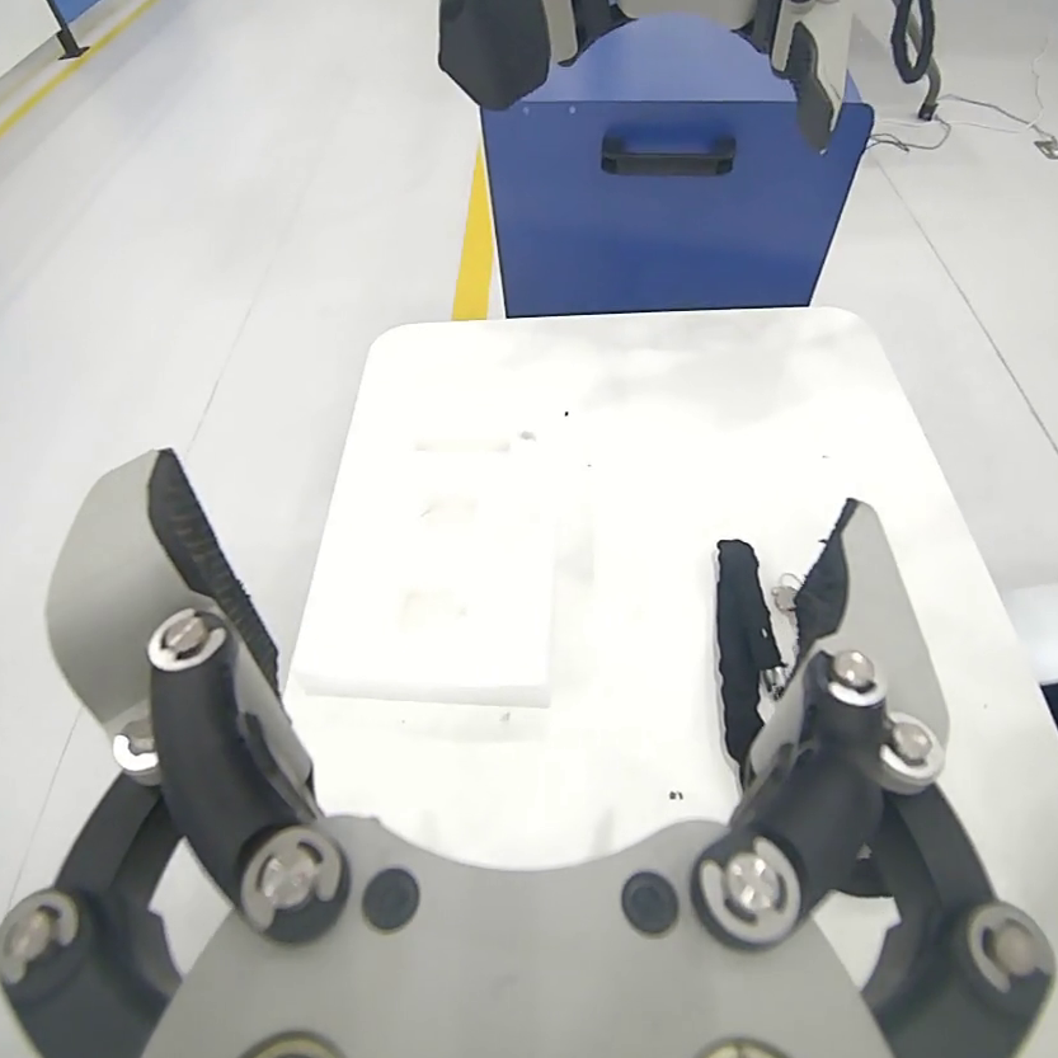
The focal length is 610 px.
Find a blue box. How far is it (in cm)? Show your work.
Location: (658, 175)
Endpoints: (488, 170), (860, 156)
Size in pixels = √((860 − 488)² + (170 − 156)²) = 372 px
Actual size ≈ 40.1 cm
Distance = focal length × actual size ÷ size in pixels = 610 × 40.1 ÷ 372 = 65.8 cm
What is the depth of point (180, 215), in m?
2.144
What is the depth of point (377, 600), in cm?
50.2
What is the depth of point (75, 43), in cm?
338.6
